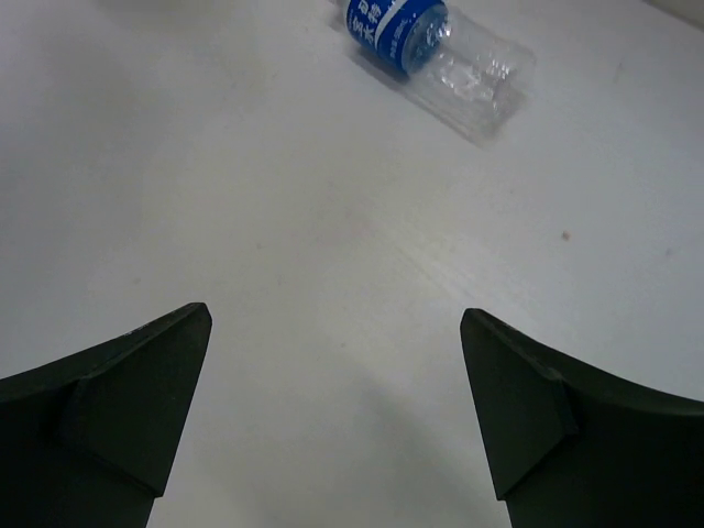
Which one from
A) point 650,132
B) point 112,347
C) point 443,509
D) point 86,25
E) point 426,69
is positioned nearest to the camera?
point 112,347

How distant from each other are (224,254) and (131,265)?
95mm

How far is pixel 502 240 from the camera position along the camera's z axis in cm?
34.7

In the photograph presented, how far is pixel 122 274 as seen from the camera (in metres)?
0.40

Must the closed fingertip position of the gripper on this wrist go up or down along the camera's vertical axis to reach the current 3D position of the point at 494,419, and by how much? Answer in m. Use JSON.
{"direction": "down", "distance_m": 0.023}

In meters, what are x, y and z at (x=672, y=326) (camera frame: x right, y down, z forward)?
(0.232, 0.040, 0.308)

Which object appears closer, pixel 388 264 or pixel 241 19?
pixel 388 264

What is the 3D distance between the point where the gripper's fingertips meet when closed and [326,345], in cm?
20.8

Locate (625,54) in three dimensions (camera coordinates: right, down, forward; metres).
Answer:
(0.235, -0.186, 0.366)

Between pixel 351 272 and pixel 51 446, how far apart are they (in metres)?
0.30

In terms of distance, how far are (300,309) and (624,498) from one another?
0.31 meters

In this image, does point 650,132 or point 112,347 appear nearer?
point 112,347

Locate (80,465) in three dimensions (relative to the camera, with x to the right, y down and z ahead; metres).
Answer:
(-0.052, 0.037, 0.081)

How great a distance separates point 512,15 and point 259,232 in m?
0.31

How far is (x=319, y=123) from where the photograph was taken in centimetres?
40.5

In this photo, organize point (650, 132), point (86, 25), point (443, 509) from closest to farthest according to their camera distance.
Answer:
point (443, 509) < point (650, 132) < point (86, 25)

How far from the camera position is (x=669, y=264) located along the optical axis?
0.32 metres

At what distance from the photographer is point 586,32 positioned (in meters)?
0.38

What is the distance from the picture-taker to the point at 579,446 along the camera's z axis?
2.81 inches

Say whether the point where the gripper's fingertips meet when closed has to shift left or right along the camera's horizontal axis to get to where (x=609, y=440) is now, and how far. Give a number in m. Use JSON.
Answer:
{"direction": "right", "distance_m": 0.044}

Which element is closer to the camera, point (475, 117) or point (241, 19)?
point (475, 117)

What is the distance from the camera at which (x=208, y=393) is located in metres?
0.36

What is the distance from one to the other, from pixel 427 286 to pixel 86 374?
0.29 meters

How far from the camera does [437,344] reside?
33.6 cm

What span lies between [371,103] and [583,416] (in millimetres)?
377

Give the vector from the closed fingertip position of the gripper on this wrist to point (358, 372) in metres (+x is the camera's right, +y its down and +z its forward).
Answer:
(0.011, 0.064, 0.192)

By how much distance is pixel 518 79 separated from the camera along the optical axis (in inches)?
14.93
